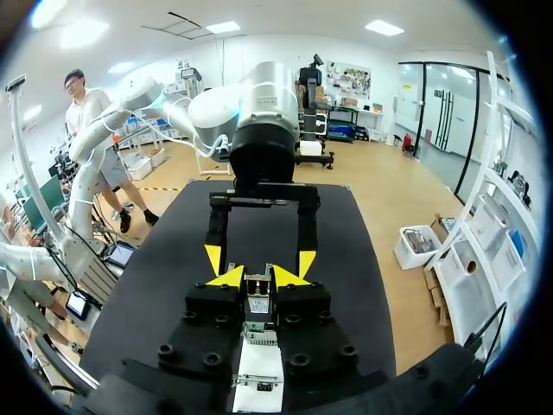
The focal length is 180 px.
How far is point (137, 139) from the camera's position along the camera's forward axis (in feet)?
10.223

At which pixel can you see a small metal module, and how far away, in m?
(257, 305), 0.107 m

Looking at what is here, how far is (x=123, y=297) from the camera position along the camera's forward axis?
0.312 m

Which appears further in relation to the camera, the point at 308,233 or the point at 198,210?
the point at 198,210

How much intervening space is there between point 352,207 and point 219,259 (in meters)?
0.514

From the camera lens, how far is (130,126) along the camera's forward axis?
2.548 meters

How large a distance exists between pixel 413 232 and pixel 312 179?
129.9 cm

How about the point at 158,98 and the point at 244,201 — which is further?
the point at 158,98

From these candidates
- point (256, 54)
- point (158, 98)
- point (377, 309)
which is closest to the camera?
point (377, 309)

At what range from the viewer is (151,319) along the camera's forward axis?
11.15 inches

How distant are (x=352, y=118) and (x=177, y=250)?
3.736 metres

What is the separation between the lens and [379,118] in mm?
3089

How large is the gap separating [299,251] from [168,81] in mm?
4401

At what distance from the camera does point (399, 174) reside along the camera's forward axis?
2184 mm

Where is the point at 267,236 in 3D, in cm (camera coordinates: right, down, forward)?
(0.7, 9.4, 48.8)

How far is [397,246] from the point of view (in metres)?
1.150

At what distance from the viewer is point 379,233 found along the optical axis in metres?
1.378

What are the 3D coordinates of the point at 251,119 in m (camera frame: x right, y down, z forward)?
(-0.014, -0.085, 0.176)
